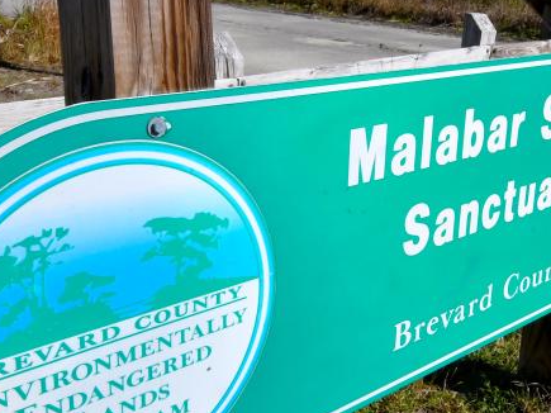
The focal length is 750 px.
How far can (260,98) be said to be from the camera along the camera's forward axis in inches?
48.7

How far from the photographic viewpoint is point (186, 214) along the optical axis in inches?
46.0

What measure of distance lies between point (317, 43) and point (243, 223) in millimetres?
9108

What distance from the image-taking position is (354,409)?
167 centimetres

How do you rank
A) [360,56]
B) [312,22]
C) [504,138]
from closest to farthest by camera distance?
1. [504,138]
2. [360,56]
3. [312,22]

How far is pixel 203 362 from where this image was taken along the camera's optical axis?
4.20 ft

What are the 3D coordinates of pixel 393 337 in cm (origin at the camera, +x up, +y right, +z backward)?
(-29, 27, -170)

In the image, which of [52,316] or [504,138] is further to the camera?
[504,138]

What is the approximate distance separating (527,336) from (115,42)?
6.94 feet

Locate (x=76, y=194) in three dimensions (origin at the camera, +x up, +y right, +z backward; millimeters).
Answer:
(18, -271, -1043)

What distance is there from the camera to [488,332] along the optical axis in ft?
6.48

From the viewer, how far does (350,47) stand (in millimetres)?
9912

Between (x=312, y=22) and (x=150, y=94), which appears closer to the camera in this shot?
(x=150, y=94)

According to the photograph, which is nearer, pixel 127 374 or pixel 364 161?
pixel 127 374

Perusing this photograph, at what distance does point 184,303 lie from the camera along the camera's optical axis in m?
1.20

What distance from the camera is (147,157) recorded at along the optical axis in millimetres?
1101

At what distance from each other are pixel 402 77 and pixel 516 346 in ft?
6.58

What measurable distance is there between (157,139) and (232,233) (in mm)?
227

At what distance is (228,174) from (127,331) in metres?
0.29

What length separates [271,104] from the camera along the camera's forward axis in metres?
1.25

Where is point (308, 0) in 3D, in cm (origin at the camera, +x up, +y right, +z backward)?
(415, 67, -1487)

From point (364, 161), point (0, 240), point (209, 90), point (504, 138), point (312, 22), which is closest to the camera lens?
point (0, 240)

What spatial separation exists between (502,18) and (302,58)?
19.0 ft
